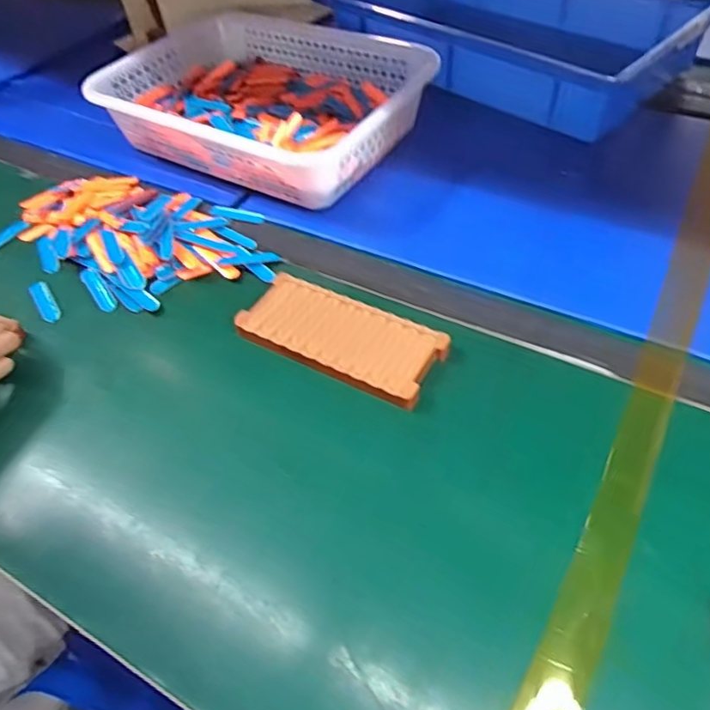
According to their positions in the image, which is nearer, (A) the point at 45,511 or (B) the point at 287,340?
(A) the point at 45,511

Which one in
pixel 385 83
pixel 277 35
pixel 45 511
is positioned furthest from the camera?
pixel 277 35

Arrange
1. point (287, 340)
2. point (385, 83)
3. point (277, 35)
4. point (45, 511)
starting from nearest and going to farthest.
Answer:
1. point (45, 511)
2. point (287, 340)
3. point (385, 83)
4. point (277, 35)

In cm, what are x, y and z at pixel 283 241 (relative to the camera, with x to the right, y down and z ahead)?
(-7.1, -11.3, 59.8)

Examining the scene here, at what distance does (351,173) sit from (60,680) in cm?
69.3

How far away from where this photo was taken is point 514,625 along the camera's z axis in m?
0.36

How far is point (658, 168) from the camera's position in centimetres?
66.5

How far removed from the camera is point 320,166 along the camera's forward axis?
1.912 ft

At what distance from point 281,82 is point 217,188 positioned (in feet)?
0.65

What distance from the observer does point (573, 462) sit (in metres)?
0.42

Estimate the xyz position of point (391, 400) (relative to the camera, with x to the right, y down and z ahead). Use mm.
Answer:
(28, 35, 461)

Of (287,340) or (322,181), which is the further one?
(322,181)

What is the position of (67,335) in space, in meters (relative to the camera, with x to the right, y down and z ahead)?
(-0.256, -0.017, 0.534)

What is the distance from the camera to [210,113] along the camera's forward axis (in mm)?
712

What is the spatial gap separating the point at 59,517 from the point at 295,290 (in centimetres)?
25.8

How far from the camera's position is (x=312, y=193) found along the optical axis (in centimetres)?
60.8

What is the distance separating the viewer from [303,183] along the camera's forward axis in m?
0.60

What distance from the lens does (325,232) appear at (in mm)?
608

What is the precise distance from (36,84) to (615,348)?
86.5 cm

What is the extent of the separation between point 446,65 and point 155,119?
0.36m

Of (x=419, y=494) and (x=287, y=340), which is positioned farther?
(x=287, y=340)

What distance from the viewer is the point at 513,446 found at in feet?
1.42

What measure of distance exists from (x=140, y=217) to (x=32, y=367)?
0.592 feet
